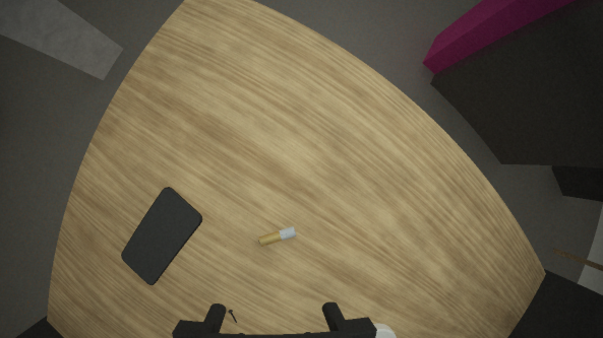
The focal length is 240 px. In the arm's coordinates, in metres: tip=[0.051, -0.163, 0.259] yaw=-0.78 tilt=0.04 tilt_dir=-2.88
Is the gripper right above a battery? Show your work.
Battery: pixel (277, 237)
Where the gripper would land: (275, 243)
Offset right in the picture ≈ 0.003 m
Offset up in the picture ≈ 0.013 m
Picture right, in the arm's axes = (cos(yaw), sin(yaw)) = (cos(-0.78), sin(-0.78)) = (0.711, -0.703)
Picture up, in the arm's axes = (-sin(yaw), cos(yaw)) = (0.703, 0.711)
Move = offset right · picture right + offset up · picture up = 0.003 · (0.711, -0.703) + 0.013 · (0.703, 0.711) = (0.011, 0.007) m
Target = tip + move = (0.051, -0.163) + (0.011, 0.007) = (0.062, -0.156) m
Distance to move = √(0.011² + 0.007²) = 0.013 m
Lined up (within 0.02 m)? 0.013 < 0.02, so yes
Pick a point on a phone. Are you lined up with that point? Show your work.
Phone: pixel (161, 235)
Where the gripper would land: (275, 243)
Offset right in the picture ≈ -0.168 m
Offset up in the picture ≈ 0.011 m
Picture right, in the arm's axes = (cos(yaw), sin(yaw)) = (cos(-0.78), sin(-0.78)) = (0.711, -0.703)
Picture up, in the arm's axes = (-sin(yaw), cos(yaw)) = (0.703, 0.711)
Move = offset right · picture right + offset up · picture up = -0.168 · (0.711, -0.703) + 0.011 · (0.703, 0.711) = (-0.112, 0.126) m
Target = tip + move = (0.051, -0.163) + (-0.112, 0.126) = (-0.061, -0.037) m
Distance to move = √((-0.112)² + 0.126²) = 0.169 m
Lined up (within 0.02 m)? 0.169 ≥ 0.02, so no
